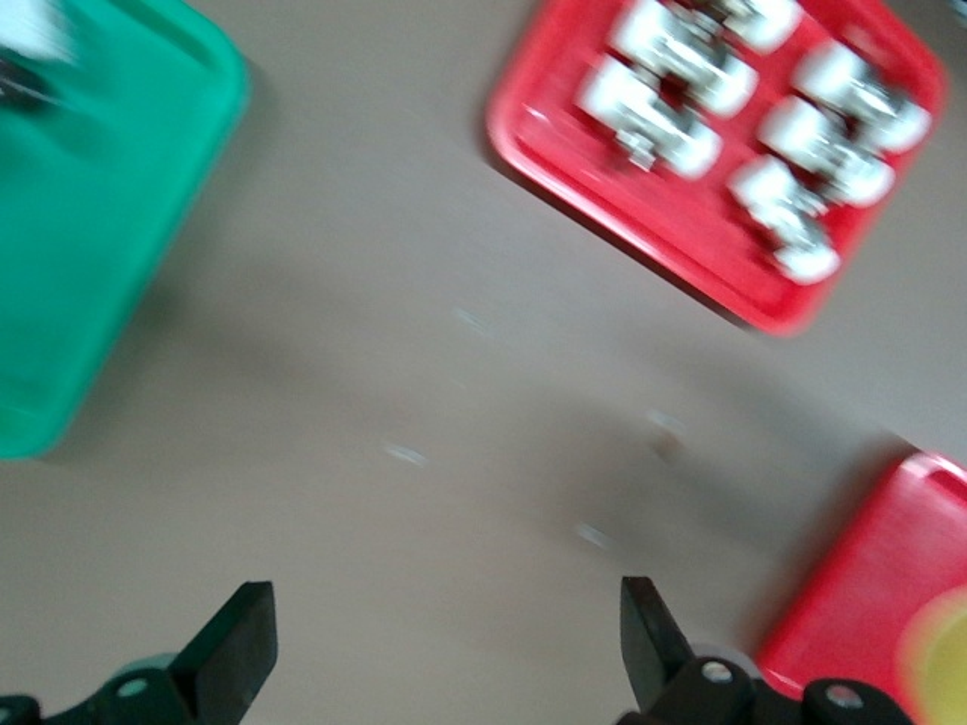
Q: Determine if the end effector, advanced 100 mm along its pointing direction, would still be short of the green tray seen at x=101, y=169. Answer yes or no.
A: yes
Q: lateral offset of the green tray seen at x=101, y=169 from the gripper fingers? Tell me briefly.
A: 254 mm left or so.
